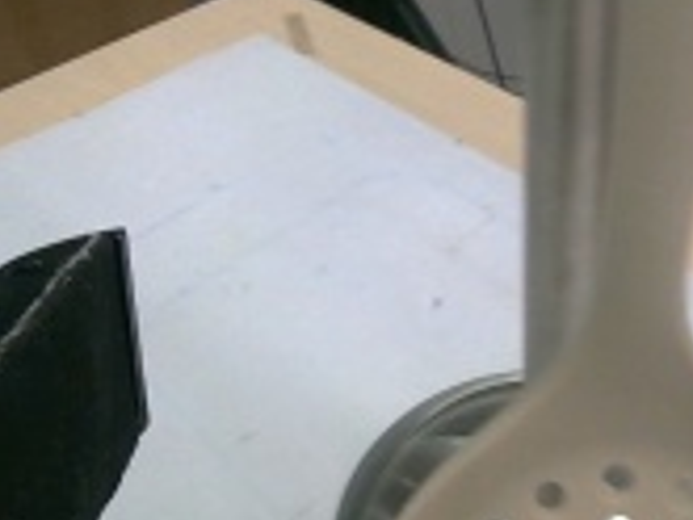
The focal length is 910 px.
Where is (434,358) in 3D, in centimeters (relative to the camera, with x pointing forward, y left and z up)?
(37.7, -3.7, -4.1)

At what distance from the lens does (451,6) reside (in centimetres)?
198.3

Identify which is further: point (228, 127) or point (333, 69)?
point (333, 69)

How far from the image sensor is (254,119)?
0.532 meters

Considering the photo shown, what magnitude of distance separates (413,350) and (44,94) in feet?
1.152

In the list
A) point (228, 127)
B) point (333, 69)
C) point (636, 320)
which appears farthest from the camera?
point (333, 69)

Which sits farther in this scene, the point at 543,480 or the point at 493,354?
the point at 493,354

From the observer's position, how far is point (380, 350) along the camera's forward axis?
385mm

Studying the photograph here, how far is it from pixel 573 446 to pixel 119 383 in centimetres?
8.8

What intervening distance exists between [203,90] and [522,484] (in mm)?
444

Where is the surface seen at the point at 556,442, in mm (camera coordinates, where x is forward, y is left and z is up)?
(157, -37, -32)

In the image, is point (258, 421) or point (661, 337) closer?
point (661, 337)

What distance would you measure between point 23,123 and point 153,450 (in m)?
0.300

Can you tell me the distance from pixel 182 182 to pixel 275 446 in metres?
0.189

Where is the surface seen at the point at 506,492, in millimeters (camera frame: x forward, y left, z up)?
(161, -28, -41)

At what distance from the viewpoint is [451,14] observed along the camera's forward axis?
195.2 centimetres

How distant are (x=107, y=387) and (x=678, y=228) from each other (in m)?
0.090

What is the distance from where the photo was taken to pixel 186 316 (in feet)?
1.359

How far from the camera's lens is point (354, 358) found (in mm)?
382

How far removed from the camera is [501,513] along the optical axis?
6.35 inches

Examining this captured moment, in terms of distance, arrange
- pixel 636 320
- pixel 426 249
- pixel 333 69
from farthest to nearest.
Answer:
1. pixel 333 69
2. pixel 426 249
3. pixel 636 320

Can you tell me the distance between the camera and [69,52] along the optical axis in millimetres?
1926

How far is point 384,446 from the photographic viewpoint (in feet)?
1.123
